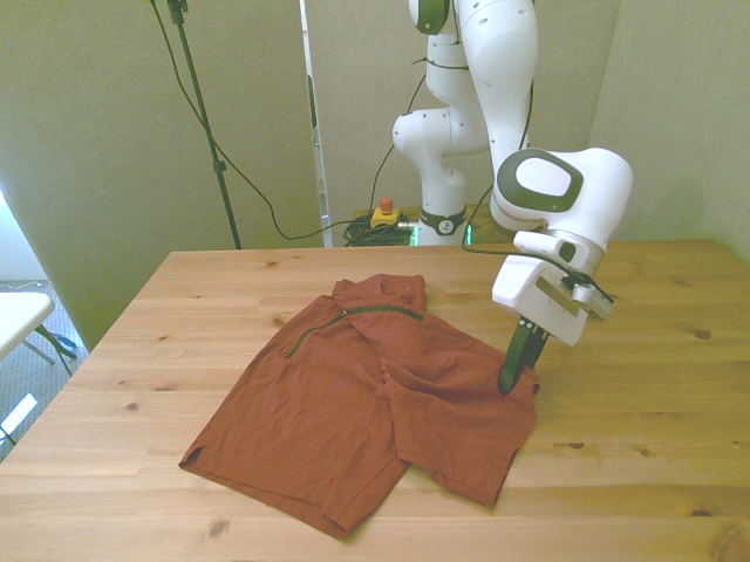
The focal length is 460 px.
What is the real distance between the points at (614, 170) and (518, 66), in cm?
20.9
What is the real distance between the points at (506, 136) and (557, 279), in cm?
27.2
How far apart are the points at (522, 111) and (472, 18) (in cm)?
15.9
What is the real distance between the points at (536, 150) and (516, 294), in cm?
20.5
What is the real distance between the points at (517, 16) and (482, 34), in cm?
5.1
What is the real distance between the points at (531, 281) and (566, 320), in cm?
11.8
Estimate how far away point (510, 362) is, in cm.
61.6
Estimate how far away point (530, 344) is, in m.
0.612
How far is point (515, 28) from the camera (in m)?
0.640
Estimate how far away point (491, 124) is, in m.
0.744
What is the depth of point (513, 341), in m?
0.618
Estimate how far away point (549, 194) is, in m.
0.594
